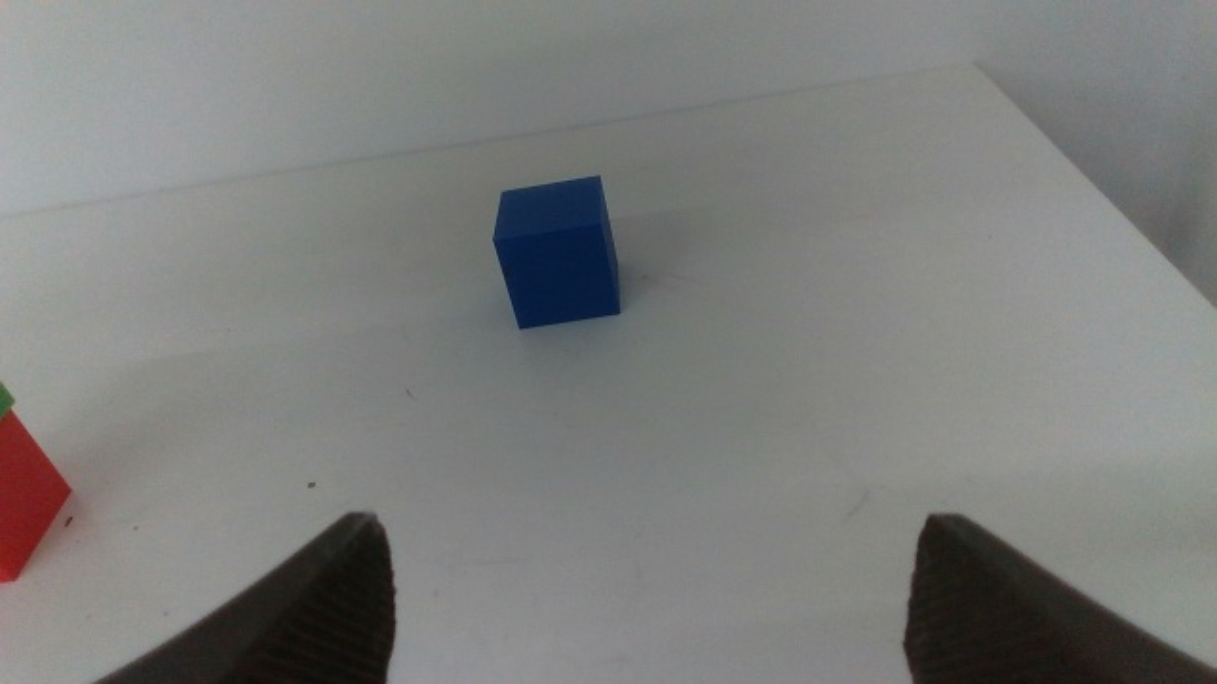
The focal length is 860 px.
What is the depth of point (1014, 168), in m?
0.471
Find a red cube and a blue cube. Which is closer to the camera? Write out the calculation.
Red cube: at (35, 491), depth ≈ 35.6 cm
Blue cube: at (556, 249), depth ≈ 39.8 cm
Depths: 35.6 < 39.8
Closer to the camera: red cube
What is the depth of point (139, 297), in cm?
52.2
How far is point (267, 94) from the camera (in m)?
0.631
